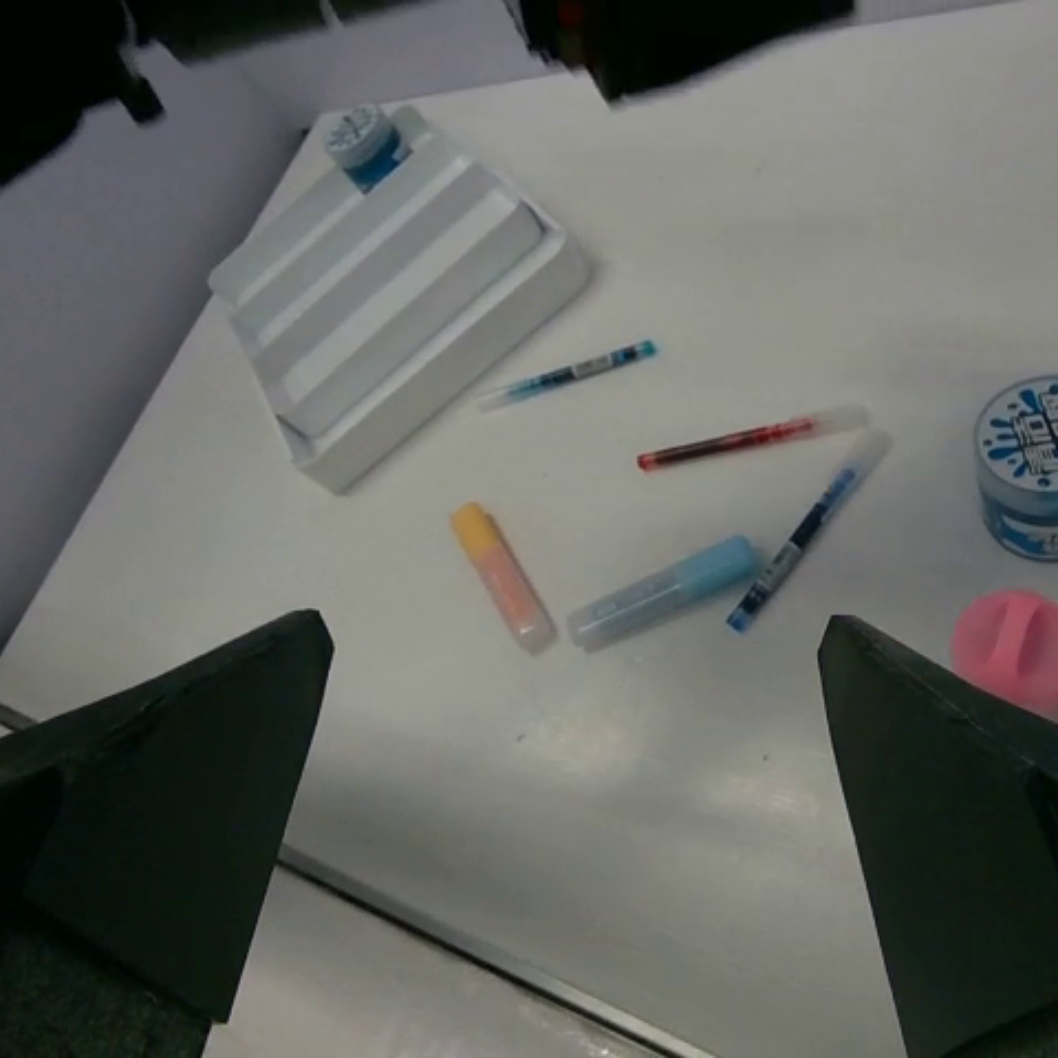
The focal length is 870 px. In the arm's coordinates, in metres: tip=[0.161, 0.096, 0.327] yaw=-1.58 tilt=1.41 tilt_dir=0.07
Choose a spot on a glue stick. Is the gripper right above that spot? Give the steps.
Glue stick: at (505, 583)
Spot straight below the gripper: (888, 874)
Offset right in the image ≈ -0.207 m
Offset up in the image ≈ 0.183 m
Image right, in the arm's axes = (cos(yaw), sin(yaw)) = (cos(-1.58), sin(-1.58)) = (-0.009, -1.000)
Image up, in the arm's axes = (-sin(yaw), cos(yaw)) = (1.000, -0.009)
Move = offset right × image right + offset up × image up = -0.207 × (-0.009, -1.000) + 0.183 × (1.000, -0.009) = (0.185, 0.205) m
Goal = tip + move = (0.161, 0.096) + (0.185, 0.205) = (0.346, 0.301) m
Length of the move = √(0.185² + 0.205²) = 0.276 m
Lined up (within 0.02 m)? 0.276 ≥ 0.02, so no
